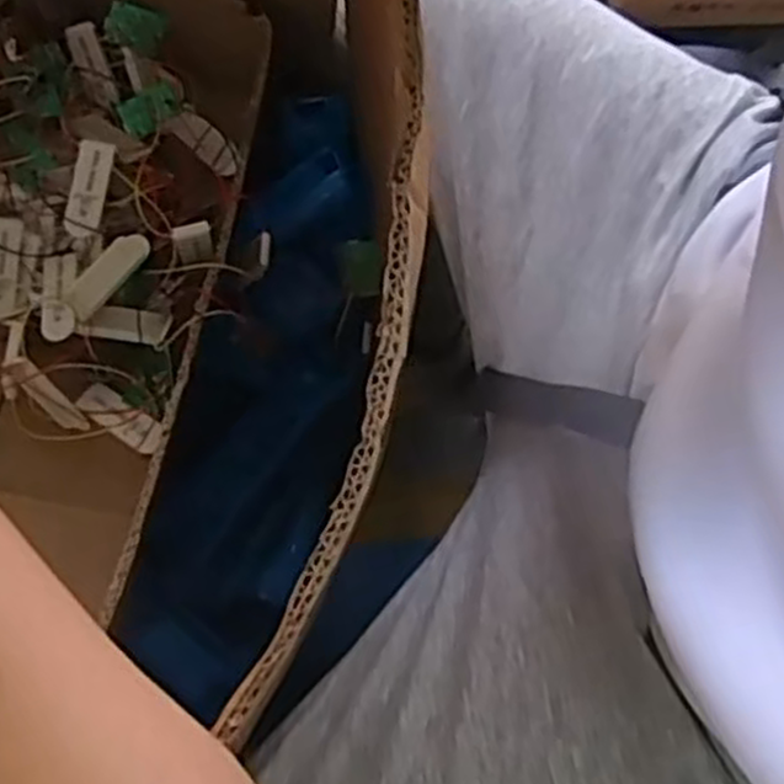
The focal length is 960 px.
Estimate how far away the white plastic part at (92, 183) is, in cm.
57.1
